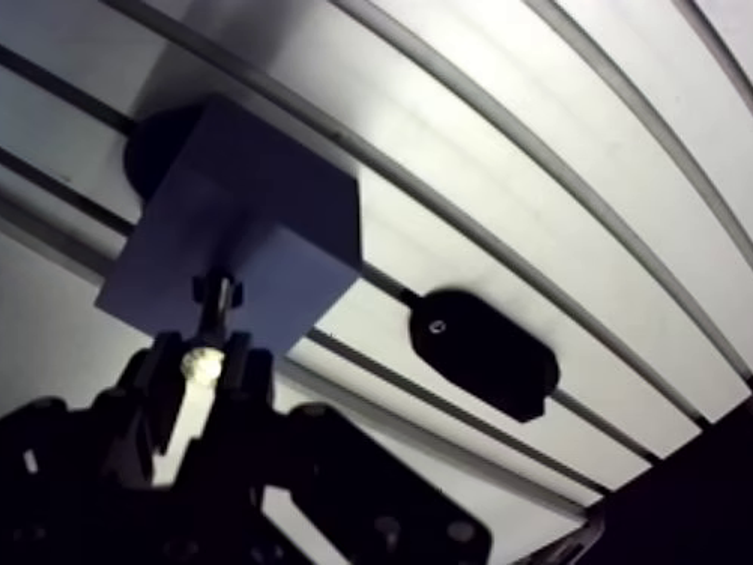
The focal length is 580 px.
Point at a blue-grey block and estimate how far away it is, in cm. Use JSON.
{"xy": [253, 203], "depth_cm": 18.6}
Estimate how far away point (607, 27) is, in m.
0.198
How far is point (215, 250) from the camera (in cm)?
19.6
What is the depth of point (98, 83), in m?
0.227
